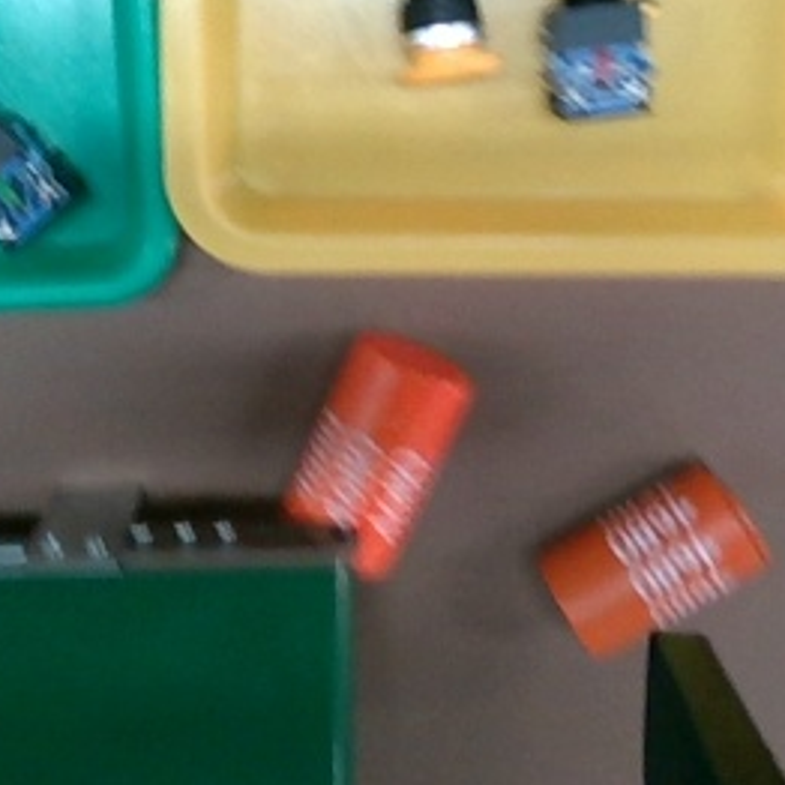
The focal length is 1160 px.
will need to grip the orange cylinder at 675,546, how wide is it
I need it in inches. roughly 1.9 inches
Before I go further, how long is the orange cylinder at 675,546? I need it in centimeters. Somewhere around 7.9 centimeters.
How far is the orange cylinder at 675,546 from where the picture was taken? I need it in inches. I'd estimate 17.6 inches.
